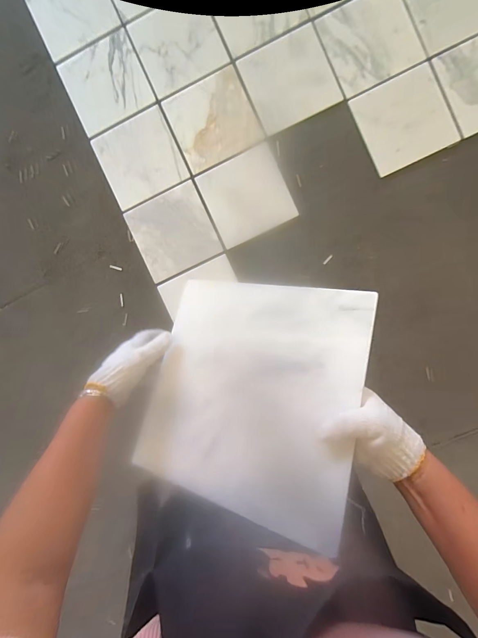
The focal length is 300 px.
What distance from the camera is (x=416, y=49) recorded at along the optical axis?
1062mm

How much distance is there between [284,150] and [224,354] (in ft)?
3.089

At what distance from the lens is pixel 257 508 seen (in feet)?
1.174

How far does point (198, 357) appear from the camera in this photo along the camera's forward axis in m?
0.469

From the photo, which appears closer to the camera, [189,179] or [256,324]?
[256,324]

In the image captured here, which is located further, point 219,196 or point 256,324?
point 219,196

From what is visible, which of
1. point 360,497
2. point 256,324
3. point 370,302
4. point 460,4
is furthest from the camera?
point 460,4

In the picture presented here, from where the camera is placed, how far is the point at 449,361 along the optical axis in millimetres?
1388

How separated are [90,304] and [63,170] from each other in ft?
1.706

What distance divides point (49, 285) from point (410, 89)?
150.8cm

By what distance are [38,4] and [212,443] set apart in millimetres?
1668

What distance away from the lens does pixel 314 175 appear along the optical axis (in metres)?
1.143

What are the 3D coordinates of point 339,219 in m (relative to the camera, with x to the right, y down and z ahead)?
(0.398, -0.393, 1.197)

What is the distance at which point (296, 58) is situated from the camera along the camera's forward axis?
1089 mm

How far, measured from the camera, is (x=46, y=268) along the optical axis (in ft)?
3.856

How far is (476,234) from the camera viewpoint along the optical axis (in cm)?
111.9

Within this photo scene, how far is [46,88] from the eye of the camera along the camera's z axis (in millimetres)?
1146

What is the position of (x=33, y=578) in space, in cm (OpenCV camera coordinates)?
(-17.3, 21.8, 25.5)

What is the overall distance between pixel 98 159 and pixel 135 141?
0.156 m

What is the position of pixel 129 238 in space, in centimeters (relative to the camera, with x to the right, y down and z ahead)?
(-42.0, -30.8, 116.9)

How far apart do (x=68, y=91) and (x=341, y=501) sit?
152.2cm

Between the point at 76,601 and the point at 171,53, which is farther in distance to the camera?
the point at 171,53

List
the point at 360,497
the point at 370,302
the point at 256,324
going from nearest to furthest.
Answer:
the point at 360,497
the point at 370,302
the point at 256,324
